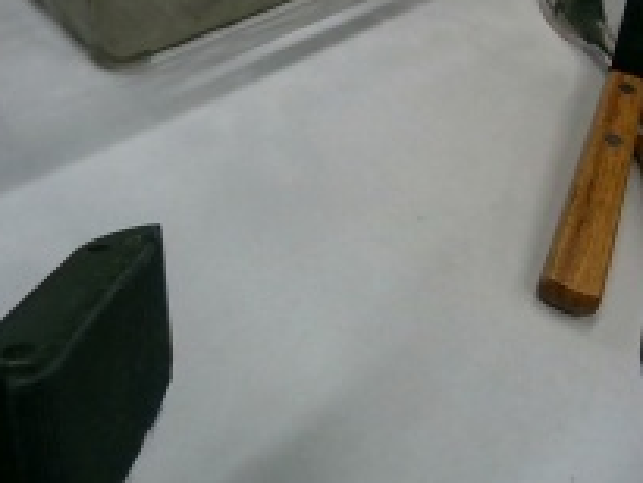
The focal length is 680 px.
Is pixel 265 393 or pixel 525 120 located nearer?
pixel 265 393

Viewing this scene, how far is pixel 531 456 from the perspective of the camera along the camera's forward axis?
154mm

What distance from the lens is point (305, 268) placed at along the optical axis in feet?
0.579

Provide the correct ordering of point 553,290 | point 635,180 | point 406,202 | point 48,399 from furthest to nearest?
1. point 635,180
2. point 406,202
3. point 553,290
4. point 48,399

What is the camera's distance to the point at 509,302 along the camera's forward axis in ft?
0.589

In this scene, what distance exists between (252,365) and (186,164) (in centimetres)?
6.5

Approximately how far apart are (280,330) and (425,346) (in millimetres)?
35

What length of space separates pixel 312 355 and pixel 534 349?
57 millimetres

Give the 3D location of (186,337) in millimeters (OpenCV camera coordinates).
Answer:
(-31, 22, 159)

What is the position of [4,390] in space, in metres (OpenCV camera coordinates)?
(-0.029, 0.014, 0.064)

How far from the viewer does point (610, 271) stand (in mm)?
192

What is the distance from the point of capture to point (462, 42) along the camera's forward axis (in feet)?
0.824

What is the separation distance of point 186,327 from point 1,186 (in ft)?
0.207

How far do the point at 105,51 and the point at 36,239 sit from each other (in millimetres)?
68

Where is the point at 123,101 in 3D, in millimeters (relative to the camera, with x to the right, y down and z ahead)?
(-58, -42, 204)

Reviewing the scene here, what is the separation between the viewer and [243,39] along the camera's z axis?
230 mm

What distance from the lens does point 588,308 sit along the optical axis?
0.174 metres

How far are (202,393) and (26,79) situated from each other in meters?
0.113

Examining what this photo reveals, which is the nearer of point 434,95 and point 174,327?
point 174,327

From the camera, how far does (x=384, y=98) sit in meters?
0.223

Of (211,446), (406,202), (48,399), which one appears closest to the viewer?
(48,399)

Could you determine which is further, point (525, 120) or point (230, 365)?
point (525, 120)

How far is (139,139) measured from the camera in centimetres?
19.5
